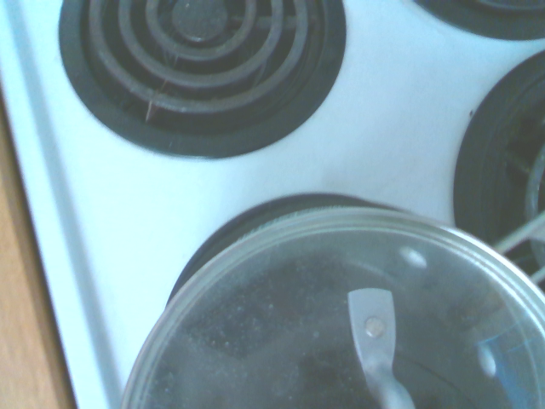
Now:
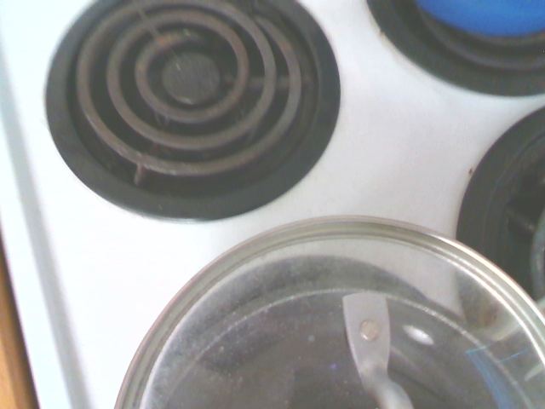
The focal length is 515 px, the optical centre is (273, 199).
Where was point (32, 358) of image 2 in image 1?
[53, 281]
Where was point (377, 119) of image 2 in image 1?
[382, 60]
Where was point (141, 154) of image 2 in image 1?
[152, 92]
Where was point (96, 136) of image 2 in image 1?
[108, 74]
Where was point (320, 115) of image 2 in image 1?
[326, 55]
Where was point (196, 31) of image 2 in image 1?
out of view
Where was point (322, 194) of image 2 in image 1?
[326, 133]
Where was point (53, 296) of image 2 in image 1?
[71, 225]
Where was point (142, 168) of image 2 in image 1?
[153, 105]
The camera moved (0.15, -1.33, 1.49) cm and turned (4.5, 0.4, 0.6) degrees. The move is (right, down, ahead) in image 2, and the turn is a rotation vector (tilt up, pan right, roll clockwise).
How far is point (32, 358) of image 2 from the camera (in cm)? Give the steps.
In image 1: (53, 281)
Lens distortion: small
With the camera's turn undone = (53, 281) rotated by (-4.5, -0.4, -0.6) degrees = (46, 326)
Shift in y = 326 - 358 = -32 px
Pixels from centre = 326 - 199 = 127 px
Depth = (focal length × move down - pixels from centre × move ahead) / shift = (515 × (-1.33) - 127 × 1.49) / (-32) = (-684.95 - 189.23) / (-32) = -874.18 / (-32) = 27.3 cm
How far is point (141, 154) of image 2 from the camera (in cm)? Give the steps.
In image 1: (152, 92)
Lens distortion: small
With the camera's turn undone = (152, 92) rotated by (-4.5, -0.4, -0.6) degrees = (149, 135)
Shift in y = 135 - 154 = -19 px
Pixels from centre = 135 - 199 = -64 px
Depth = (focal length × move down - pixels from centre × move ahead) / shift = (515 × (-1.33) - (-64) × 1.49) / (-19) = (-684.95 - (-95.36)) / (-19) = -589.59 / (-19) = 31.0 cm
